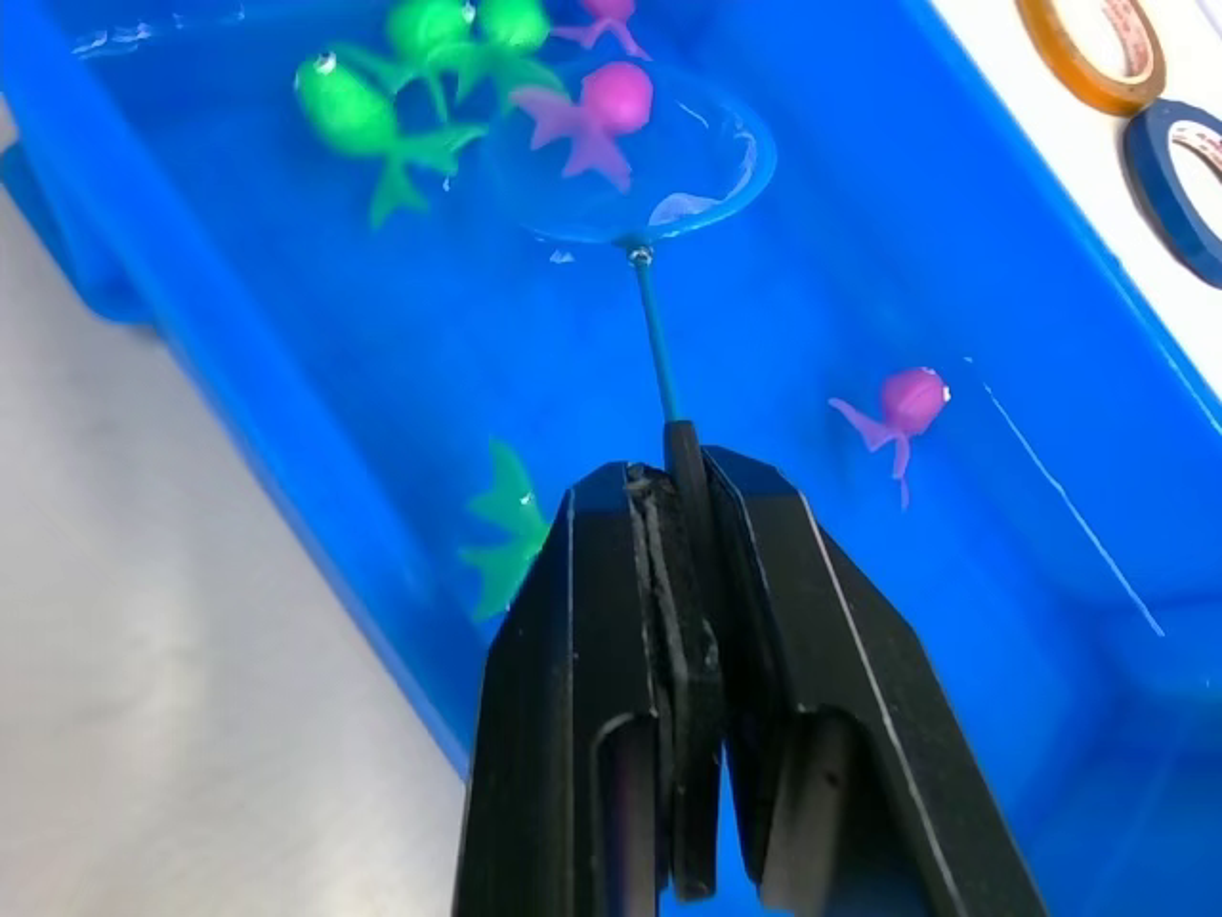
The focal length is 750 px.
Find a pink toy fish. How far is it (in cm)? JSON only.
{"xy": [602, 104], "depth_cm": 17.4}
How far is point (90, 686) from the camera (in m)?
0.133
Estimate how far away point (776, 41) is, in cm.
20.7
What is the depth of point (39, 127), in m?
0.100
